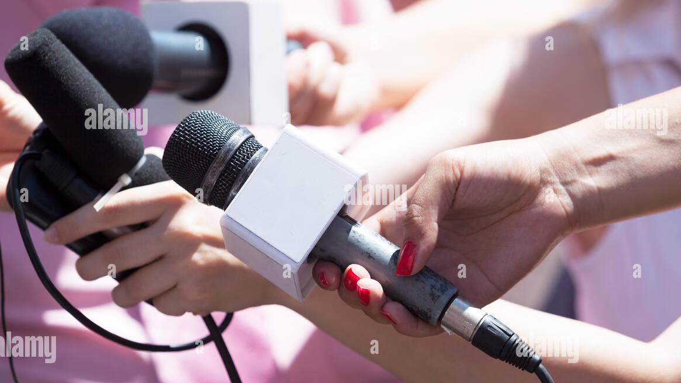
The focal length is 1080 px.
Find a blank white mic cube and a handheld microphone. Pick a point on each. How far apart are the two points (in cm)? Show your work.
Blank white mic cube: pixel (289, 209), depth ~ 59.3 cm
Handheld microphone: pixel (320, 229), depth ~ 59.2 cm
Difference in the image plane ~ 2.0 cm
Depth difference = 59.3 - 59.2 = 0.1 cm
Straight-line distance = sqrt(difference in the image plane**2 + depth difference**2) = sqrt(2.0**2 + 0.1**2) = 2.0 cm
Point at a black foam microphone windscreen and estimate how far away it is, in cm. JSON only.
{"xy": [72, 107], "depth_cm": 65.9}
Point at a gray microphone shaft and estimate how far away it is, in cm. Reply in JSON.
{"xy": [384, 268], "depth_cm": 60.8}
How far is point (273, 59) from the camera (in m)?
0.906
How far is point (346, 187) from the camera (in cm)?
59.2
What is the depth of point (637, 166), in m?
0.712
